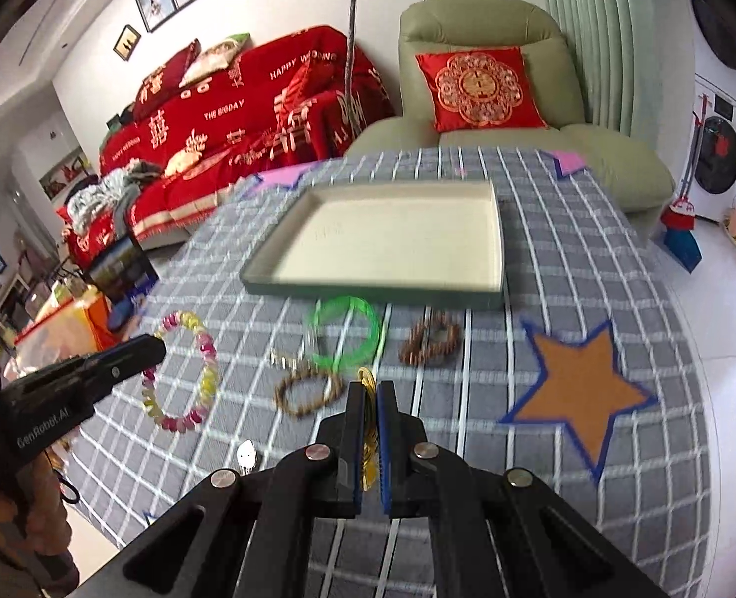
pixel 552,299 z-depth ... 10.5 inches
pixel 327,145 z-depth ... 36.5 inches
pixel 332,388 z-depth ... 10.1 inches
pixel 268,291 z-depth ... 13.6 inches
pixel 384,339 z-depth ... 11.1 inches
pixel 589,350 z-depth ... 8.7 inches
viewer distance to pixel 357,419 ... 3.7 inches
